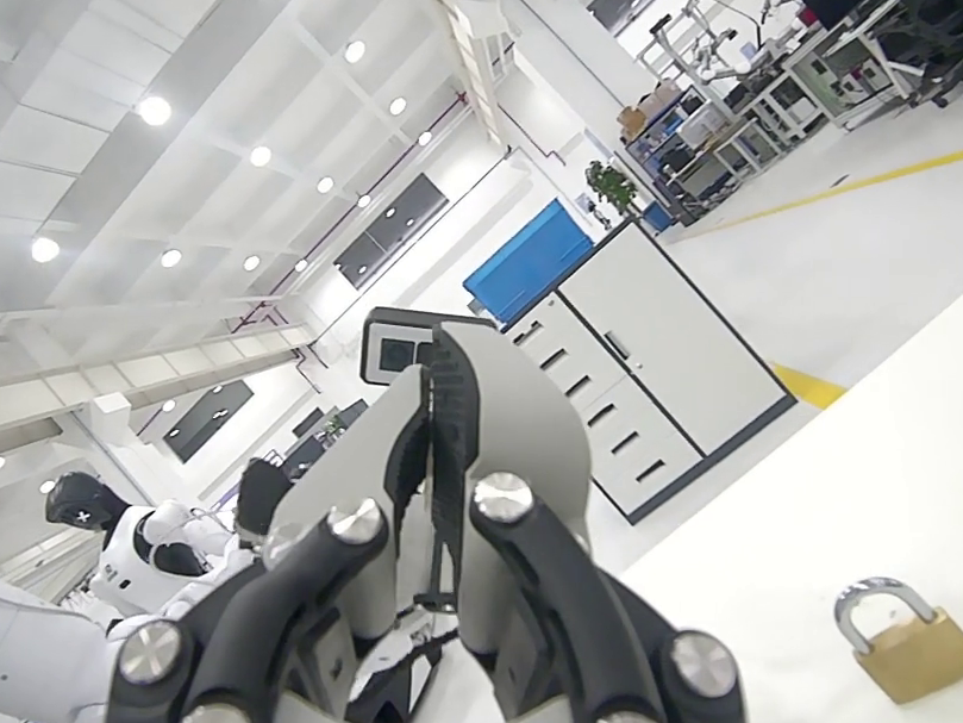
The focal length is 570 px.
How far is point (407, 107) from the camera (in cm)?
695.0
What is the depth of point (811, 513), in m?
0.41
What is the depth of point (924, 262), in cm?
211.5
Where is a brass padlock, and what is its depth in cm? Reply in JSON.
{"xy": [920, 655], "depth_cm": 24.3}
